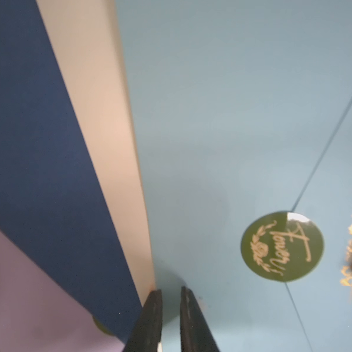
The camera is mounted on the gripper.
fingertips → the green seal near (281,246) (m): 0.056
